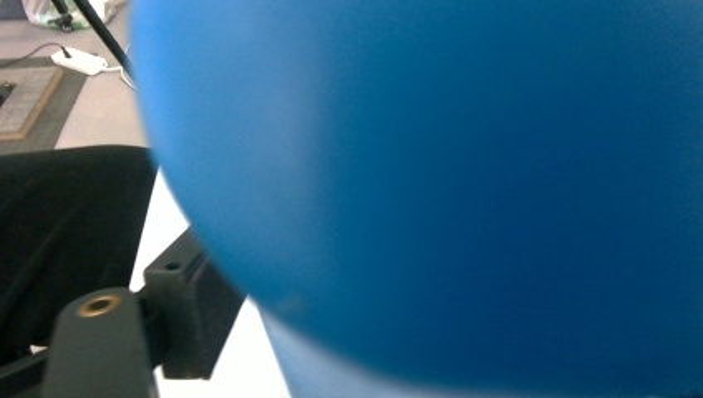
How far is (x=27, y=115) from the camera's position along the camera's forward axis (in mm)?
1279

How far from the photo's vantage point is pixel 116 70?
1504mm

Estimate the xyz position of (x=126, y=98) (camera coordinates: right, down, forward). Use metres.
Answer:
(-0.864, -0.385, 1.381)

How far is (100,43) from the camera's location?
1636 millimetres

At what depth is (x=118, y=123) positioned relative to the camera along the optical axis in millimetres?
1292

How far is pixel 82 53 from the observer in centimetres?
153.9

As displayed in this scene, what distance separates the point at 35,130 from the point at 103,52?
20.87 inches

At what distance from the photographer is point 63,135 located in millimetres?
1244

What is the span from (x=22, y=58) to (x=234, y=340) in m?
2.03

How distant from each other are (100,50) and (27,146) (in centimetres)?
63.4

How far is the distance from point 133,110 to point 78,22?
79.4cm

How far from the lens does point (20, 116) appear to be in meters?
1.27

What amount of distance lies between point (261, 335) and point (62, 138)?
57.17 inches

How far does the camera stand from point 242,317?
0.17 meters

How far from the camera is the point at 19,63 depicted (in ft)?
4.93

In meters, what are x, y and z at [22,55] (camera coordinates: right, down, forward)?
(-1.417, -0.617, 1.548)

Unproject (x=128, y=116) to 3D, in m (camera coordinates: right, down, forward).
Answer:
(-0.818, -0.300, 1.318)
